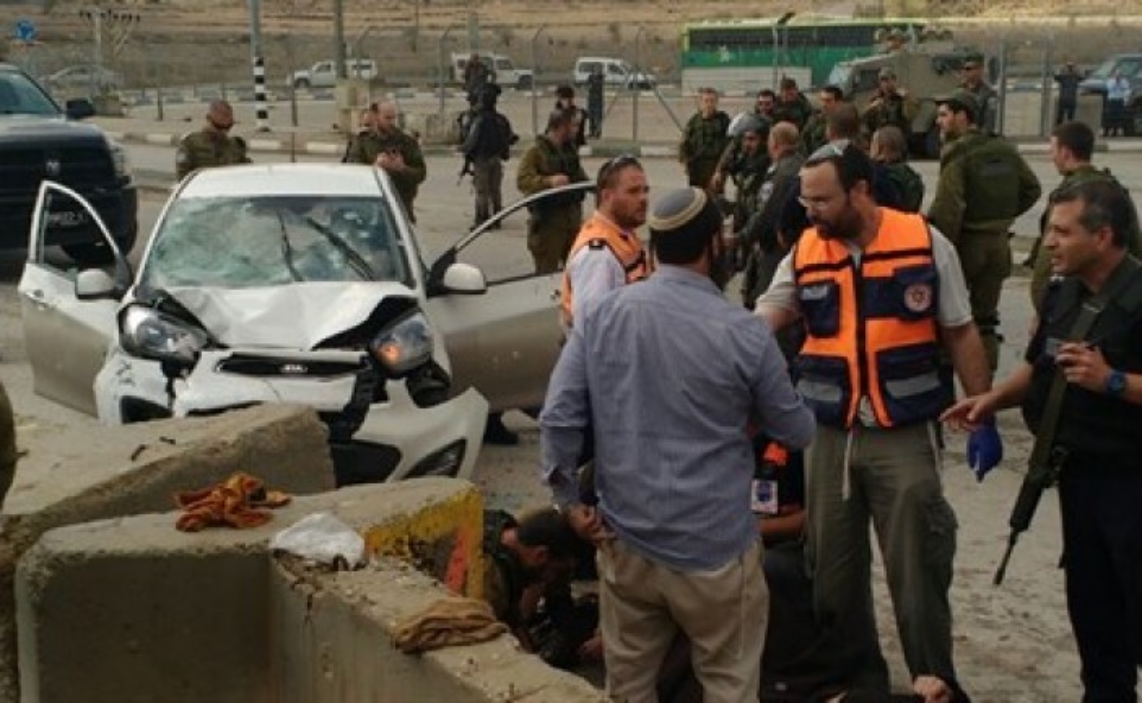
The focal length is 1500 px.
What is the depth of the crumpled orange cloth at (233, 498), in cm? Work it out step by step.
Edges: (178, 504), (291, 497)
True size ≈ 29.8 cm
Size in pixels = sqrt((291 - 178)^2 + (504 - 497)^2) = 113 px
Distance from the camera = focal length * true size / size in pixels = 1500 * 29.8 / 113 = 395.6 cm
